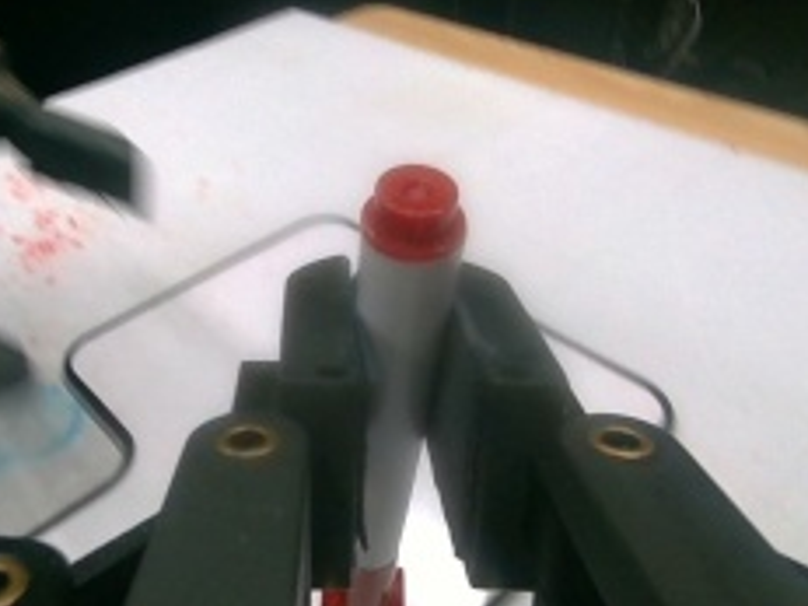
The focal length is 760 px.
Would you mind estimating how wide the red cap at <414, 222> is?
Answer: My estimate is 0.4in.
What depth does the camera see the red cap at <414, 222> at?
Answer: Around 3.3in.
